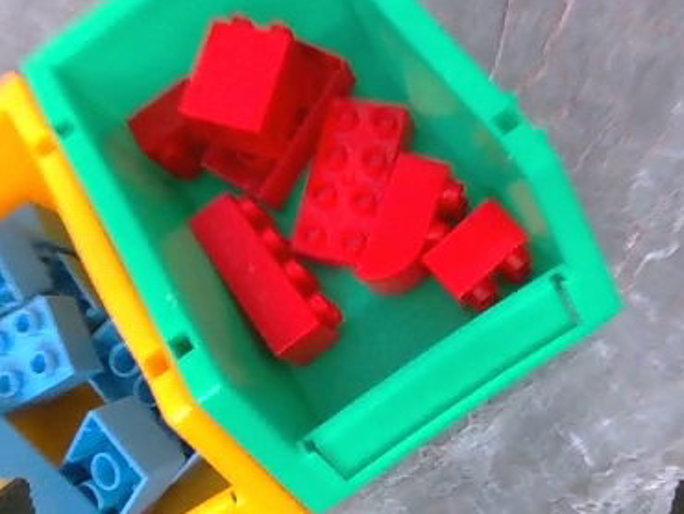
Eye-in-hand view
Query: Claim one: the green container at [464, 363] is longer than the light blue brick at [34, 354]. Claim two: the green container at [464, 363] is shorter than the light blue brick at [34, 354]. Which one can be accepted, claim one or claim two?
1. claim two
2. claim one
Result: 2
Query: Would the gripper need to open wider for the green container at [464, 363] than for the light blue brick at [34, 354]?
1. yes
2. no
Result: 1
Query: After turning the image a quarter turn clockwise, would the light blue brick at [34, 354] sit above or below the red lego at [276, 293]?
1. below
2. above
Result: 2
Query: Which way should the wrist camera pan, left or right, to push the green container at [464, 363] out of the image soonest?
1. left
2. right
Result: 1
